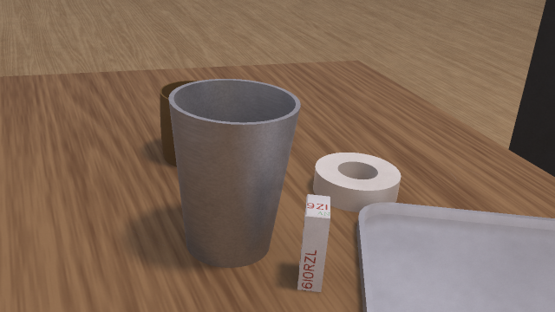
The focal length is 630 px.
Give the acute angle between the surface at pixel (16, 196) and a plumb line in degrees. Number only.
90

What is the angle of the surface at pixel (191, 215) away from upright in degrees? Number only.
7

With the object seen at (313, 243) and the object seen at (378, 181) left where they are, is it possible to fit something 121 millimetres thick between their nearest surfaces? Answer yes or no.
no

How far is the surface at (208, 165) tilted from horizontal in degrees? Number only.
83

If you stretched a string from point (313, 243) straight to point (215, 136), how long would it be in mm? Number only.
85

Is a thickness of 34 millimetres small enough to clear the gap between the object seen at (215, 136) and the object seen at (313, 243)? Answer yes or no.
no

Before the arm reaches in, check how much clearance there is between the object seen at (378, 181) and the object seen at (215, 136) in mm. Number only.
66

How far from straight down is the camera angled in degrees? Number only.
65

